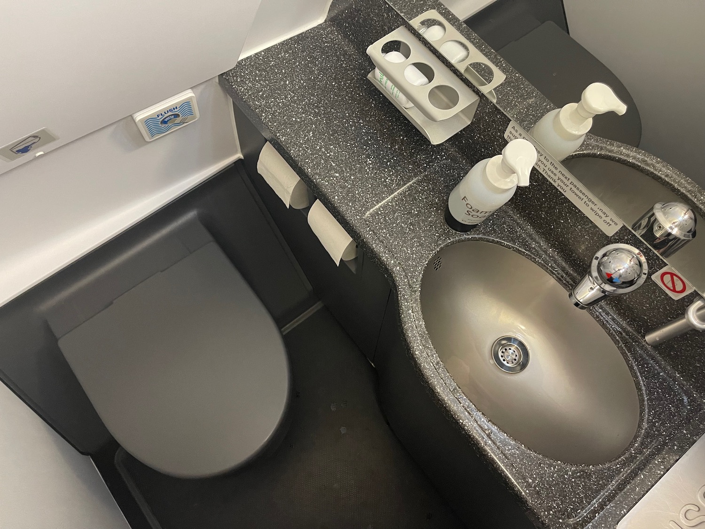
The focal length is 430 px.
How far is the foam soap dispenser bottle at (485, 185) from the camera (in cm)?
68.2
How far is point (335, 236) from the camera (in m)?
0.91
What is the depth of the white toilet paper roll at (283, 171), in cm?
99.1
